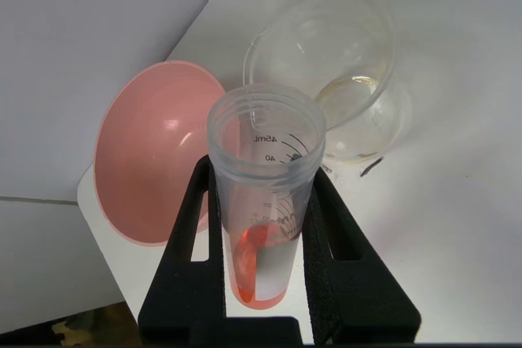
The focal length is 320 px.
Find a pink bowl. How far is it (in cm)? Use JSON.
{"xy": [150, 149], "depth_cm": 32.1}
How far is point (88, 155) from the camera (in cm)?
39.6
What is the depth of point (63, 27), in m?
0.279
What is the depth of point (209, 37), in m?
0.340
